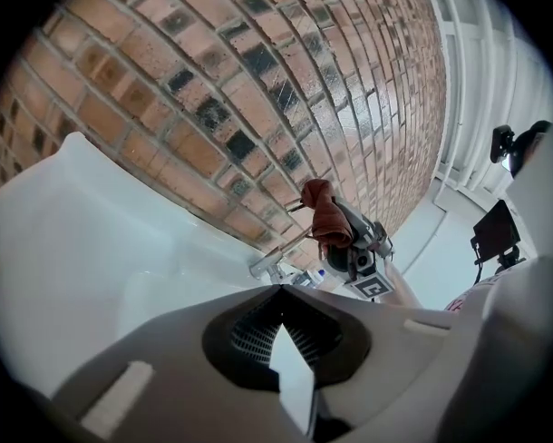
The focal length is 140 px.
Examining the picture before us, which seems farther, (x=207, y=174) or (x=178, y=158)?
(x=207, y=174)

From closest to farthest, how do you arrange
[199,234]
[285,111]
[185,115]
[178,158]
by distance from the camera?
1. [185,115]
2. [178,158]
3. [285,111]
4. [199,234]

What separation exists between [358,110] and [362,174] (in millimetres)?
216

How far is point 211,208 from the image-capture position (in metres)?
0.28

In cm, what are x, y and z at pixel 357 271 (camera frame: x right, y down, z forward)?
(13.4, 8.4, 19.9)

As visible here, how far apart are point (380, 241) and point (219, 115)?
34.3cm

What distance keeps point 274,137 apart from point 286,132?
26 mm

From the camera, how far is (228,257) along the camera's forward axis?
32.5 cm

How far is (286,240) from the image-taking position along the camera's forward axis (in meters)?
0.45

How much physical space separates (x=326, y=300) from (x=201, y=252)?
0.882 feet

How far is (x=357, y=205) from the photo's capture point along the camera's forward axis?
1.698ft

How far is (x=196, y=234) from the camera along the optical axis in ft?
0.86

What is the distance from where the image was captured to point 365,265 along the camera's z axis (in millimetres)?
187

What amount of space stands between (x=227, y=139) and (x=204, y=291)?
0.29 meters

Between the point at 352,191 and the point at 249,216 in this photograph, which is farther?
the point at 352,191

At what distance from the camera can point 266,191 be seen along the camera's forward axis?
1.008 feet

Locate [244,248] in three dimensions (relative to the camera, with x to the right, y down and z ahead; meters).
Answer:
(-0.089, 0.074, 0.371)

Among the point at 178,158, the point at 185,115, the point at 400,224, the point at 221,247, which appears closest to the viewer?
the point at 185,115

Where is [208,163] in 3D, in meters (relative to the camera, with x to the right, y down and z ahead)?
(-0.123, -0.104, 0.222)

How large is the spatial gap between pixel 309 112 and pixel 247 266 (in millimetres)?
403

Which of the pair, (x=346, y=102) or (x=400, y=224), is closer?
(x=346, y=102)

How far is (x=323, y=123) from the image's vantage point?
0.26m

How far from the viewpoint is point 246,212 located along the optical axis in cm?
32.0
